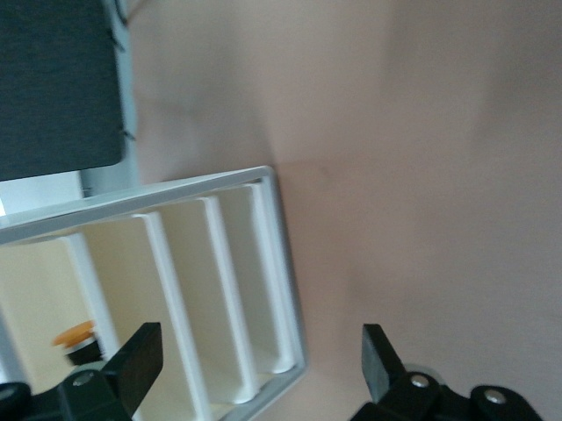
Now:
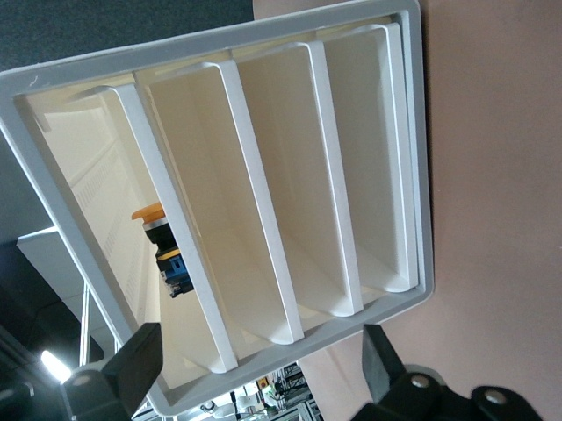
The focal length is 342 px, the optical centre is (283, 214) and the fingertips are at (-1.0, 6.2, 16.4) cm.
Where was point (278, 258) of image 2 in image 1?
[192, 358]
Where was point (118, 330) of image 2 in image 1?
out of view
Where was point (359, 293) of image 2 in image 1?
[254, 379]
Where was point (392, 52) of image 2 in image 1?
[259, 200]
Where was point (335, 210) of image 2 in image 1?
[229, 314]
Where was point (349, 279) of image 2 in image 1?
[246, 368]
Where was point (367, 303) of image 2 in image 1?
[261, 386]
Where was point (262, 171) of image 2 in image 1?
[178, 288]
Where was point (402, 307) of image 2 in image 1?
[288, 383]
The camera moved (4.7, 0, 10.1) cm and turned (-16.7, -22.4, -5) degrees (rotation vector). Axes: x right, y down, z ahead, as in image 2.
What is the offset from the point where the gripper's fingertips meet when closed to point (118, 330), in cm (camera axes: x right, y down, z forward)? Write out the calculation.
Same point in image 1: out of view, so can't triangulate
Depth ≈ 25.2 cm
Right of the camera ≈ -12.3 cm
Down from the camera ≈ 8.7 cm
Offset = (right, down, depth) − fingertips = (-12.3, 8.7, 25.2) − (-1.0, 6.2, 16.4) = (-11.3, 2.5, 8.8) cm
Between the fingers? no
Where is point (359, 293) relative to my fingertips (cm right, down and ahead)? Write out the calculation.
Same point in image 1: (254, 379)
Lens distortion: small, but the point shifts too little to triangulate reliably
Depth ≈ 33.3 cm
Right of the camera = (x − centre x) × depth / focal length = (359 − 283) × 33.3 / 342 = 7.4 cm
Down from the camera = (y − centre y) × depth / focal length = (293 − 214) × 33.3 / 342 = 7.7 cm
Offset = (right, down, depth) − fingertips = (7.4, 7.7, 33.3) − (-1.0, 6.2, 16.4) = (8.4, 1.5, 16.9) cm
Between the fingers? no
